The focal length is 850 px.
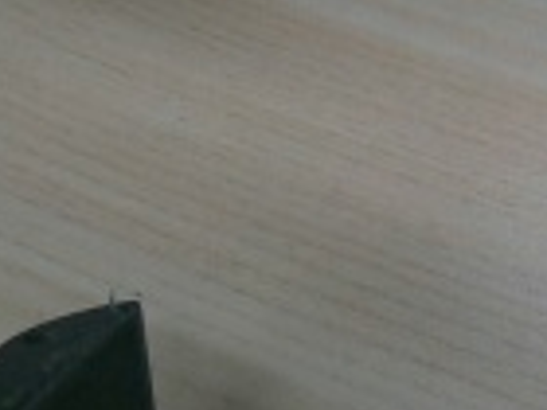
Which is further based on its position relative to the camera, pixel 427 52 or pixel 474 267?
pixel 427 52

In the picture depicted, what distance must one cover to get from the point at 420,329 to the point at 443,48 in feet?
0.15

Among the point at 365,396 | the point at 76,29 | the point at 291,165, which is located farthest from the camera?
the point at 76,29

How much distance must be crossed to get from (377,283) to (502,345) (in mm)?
18

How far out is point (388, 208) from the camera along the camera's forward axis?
11.5 centimetres

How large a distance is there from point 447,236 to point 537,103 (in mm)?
25

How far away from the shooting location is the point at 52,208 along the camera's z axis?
0.13 meters

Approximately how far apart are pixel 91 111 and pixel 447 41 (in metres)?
0.05

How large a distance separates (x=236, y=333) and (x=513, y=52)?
57 mm

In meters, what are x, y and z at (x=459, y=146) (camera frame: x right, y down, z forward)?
(0.026, -0.008, 0.117)

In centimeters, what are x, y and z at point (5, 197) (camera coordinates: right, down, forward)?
(-3.5, -0.1, 12.9)

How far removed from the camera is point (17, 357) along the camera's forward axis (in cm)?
7.5

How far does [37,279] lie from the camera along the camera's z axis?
0.12 metres

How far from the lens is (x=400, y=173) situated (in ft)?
0.38

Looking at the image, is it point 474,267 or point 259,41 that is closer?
point 474,267

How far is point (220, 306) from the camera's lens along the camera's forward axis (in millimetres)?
112

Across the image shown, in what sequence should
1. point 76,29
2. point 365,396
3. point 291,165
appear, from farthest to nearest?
point 76,29 → point 291,165 → point 365,396

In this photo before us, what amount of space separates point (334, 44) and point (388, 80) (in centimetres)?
1.1

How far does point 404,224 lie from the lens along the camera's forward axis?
4.44 inches

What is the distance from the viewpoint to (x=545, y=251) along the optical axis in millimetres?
106

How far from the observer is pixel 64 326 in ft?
0.26

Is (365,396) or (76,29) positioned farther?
(76,29)

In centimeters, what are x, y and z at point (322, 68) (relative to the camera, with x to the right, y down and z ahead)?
(0.8, -2.0, 13.0)
